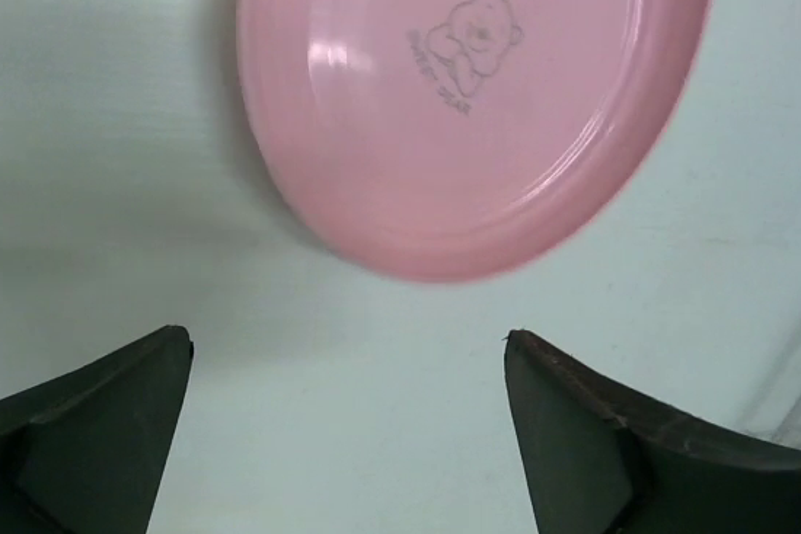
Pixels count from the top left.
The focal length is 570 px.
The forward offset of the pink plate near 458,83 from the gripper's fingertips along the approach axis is five inches.
